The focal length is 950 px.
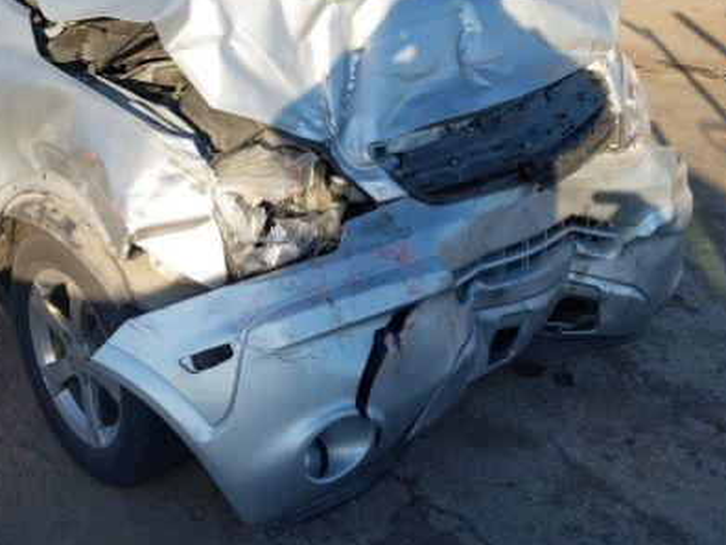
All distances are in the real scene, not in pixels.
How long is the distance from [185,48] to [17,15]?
26.4 inches

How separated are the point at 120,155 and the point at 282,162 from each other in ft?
1.39

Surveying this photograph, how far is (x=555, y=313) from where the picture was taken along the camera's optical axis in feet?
10.3

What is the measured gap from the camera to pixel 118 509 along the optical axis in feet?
9.17

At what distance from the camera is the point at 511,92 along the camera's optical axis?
2.82 m

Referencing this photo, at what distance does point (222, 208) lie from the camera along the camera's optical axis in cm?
235

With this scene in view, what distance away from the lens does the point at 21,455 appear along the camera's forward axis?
2996 millimetres

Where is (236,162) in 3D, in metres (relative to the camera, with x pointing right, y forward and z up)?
(-0.33, 2.44, 0.29)

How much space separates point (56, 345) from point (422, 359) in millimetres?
1208

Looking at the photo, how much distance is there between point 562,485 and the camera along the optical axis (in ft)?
9.69

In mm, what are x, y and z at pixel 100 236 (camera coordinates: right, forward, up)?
(-695, 2456, 94)

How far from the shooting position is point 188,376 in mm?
2171

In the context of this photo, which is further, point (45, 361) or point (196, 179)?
point (45, 361)

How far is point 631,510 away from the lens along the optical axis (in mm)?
2865

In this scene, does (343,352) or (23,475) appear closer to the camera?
(343,352)

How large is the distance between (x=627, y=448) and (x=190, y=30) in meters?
1.89

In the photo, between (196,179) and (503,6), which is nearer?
(196,179)

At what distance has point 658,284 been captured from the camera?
321 cm

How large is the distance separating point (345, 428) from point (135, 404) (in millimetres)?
595

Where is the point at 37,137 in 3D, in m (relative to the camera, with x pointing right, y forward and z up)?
(-0.93, 2.62, 0.39)

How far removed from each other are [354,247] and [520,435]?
3.76 ft
